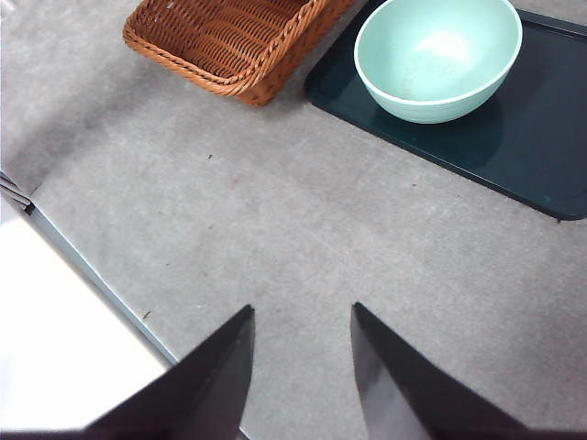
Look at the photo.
Can you see if the bowl @ 439,56 is left of the fingertips? no
Going 600 mm along the direction the fingers point: short of the bowl @ 439,56 still? no
in the cam frame, jaws up or down toward the bowl @ 439,56
Reply in plain English. Needs to go up.
